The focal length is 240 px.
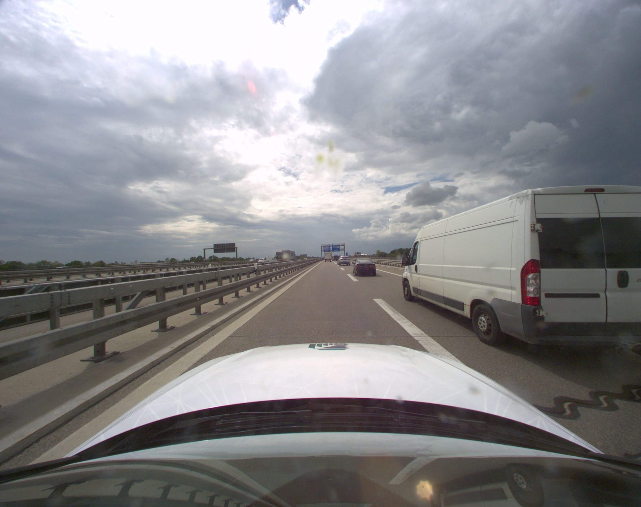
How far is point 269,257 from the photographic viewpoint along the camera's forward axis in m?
56.0

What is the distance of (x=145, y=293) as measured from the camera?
4356 mm

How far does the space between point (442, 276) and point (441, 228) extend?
112cm

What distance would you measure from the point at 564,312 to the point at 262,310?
6165 millimetres

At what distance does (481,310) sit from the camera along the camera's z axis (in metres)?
4.08

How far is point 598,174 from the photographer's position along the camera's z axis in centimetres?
274

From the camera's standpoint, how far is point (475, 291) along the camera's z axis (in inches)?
168

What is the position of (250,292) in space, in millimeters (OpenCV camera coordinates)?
(-3075, 1644, 9963)

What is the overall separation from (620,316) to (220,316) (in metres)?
6.69

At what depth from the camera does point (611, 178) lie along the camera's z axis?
274cm

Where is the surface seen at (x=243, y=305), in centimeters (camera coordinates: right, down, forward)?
(-246, 159, 726)

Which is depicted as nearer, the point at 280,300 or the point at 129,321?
the point at 129,321

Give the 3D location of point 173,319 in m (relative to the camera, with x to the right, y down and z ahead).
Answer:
(-3.54, 1.56, 5.61)

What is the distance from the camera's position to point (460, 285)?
476cm

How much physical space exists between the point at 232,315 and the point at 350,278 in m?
11.2

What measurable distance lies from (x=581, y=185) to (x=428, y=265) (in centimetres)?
370

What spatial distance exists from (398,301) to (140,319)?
22.0 ft

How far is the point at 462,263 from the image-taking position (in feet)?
15.5

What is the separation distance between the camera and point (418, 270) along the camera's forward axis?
22.9 feet

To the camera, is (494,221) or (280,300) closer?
(494,221)

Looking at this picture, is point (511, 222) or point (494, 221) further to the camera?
point (494, 221)

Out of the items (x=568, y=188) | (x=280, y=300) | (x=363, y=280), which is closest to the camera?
(x=568, y=188)

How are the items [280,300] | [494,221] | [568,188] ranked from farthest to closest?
1. [280,300]
2. [494,221]
3. [568,188]
